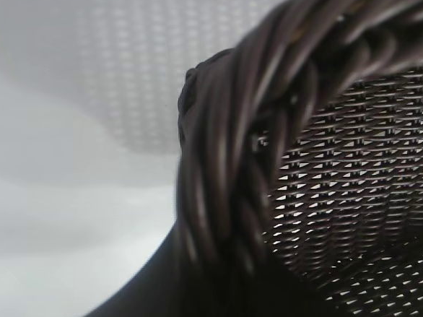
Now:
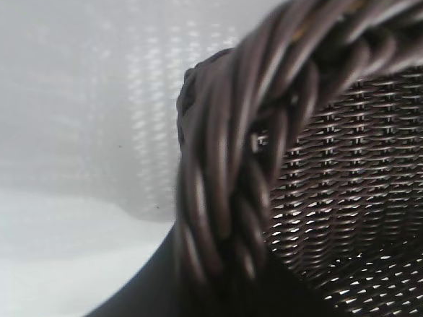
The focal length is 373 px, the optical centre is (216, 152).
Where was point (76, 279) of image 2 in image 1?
[100, 209]
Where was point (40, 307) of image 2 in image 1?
[67, 229]
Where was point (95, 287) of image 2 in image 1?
[115, 220]
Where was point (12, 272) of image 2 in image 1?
[50, 192]
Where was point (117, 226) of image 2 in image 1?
[140, 166]
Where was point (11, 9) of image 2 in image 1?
out of view
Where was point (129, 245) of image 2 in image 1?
[148, 186]
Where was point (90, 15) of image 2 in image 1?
out of view
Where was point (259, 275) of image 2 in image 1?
on the gripper
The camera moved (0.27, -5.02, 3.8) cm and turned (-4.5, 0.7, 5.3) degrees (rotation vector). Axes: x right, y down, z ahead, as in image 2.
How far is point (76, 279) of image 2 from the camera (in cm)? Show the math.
Same point in image 1: (100, 209)
Lens distortion: small
Corrected for the turn = (100, 209) rotated by (4.5, -0.7, -5.3) degrees = (101, 190)
Disparity in y = 190 − 279 = -89 px
Pixels from centre = 190 − 152 = 38 px
Depth = (focal length × move down − pixels from centre × move ahead) ÷ disparity = (373 × (-5.02) − 38 × 3.8) ÷ (-89) = (-1872.46 − 144.4) ÷ (-89) = -2016.86 ÷ (-89) = 22.7 cm
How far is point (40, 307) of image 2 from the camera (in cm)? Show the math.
Same point in image 1: (67, 229)
Lens distortion: small
Corrected for the turn = (67, 229) rotated by (4.5, -0.7, -5.3) degrees = (70, 213)
Disparity in y = 213 − 307 = -94 px
Pixels from centre = 213 − 152 = 61 px
Depth = (focal length × move down − pixels from centre × move ahead) ÷ disparity = (373 × (-5.02) − 61 × 3.8) ÷ (-94) = (-1872.46 − 231.8) ÷ (-94) = -2104.26 ÷ (-94) = 22.4 cm
